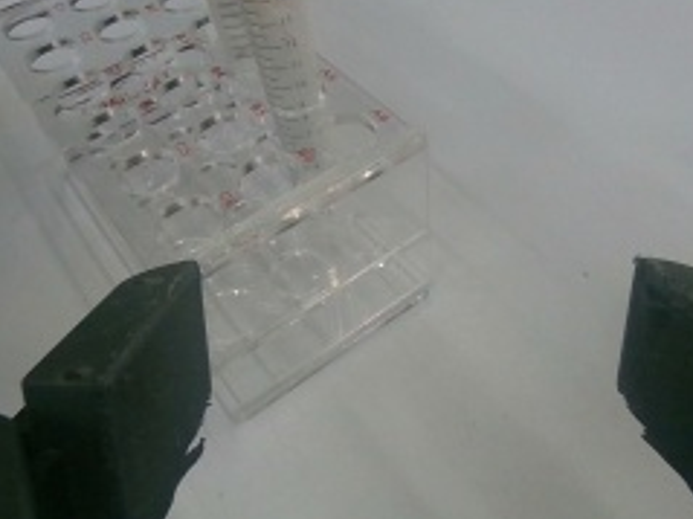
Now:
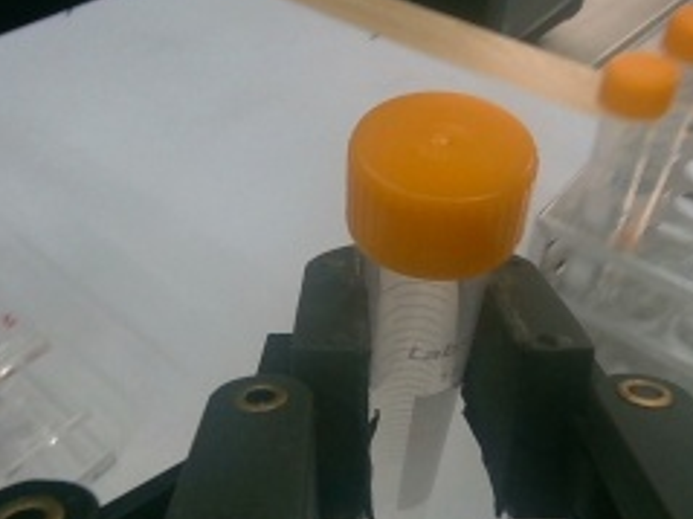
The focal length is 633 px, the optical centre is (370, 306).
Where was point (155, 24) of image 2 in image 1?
out of view
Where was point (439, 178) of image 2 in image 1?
moved
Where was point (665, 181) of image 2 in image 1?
out of view
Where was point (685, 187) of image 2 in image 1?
out of view
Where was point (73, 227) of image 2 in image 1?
[365, 62]
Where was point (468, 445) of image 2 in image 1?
out of view
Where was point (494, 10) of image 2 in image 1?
out of view
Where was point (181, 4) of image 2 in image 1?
out of view
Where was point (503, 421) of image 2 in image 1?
on the gripper
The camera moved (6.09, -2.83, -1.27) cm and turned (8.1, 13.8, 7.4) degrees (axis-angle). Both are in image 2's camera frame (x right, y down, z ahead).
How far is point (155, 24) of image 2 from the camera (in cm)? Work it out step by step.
Match in image 1: out of view, so can't triangulate
Depth ≈ 46.5 cm
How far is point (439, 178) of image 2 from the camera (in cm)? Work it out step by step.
Match in image 1: it moved, so can't triangulate
Depth ≈ 6.5 cm
